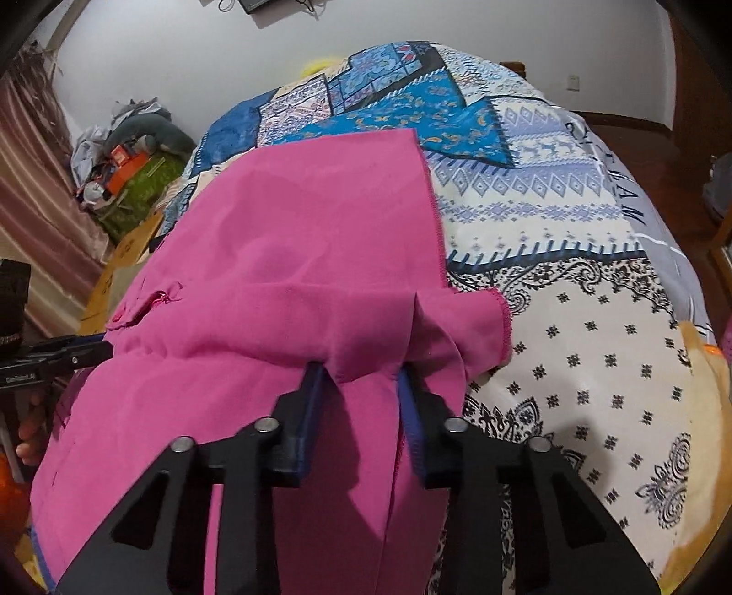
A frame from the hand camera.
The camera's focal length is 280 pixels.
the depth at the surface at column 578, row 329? about 0.113m
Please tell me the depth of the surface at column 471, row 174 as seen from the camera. about 0.207m
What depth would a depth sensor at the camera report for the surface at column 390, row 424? about 0.095m
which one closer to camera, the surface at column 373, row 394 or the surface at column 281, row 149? the surface at column 373, row 394
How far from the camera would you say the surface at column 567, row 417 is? about 0.099m
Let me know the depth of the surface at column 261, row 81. about 1.023m
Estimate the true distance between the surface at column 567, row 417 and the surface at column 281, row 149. about 0.289m
